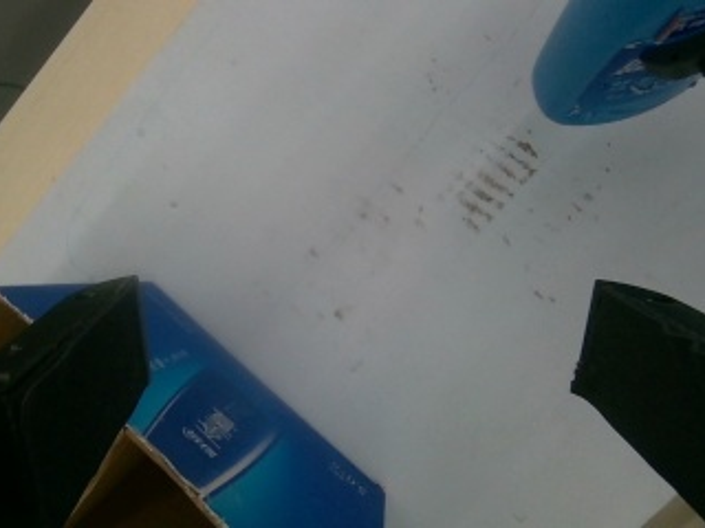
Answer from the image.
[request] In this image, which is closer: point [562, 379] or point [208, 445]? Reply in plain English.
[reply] The nearer one is point [208, 445].
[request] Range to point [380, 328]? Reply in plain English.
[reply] 356 mm, roughly.
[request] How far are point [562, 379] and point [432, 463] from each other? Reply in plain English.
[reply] Estimated: 111 mm.
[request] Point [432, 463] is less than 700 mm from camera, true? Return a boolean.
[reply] true
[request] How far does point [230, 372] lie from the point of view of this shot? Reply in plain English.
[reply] Close to 330 mm.
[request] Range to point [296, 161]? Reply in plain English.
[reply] That's 359 mm.
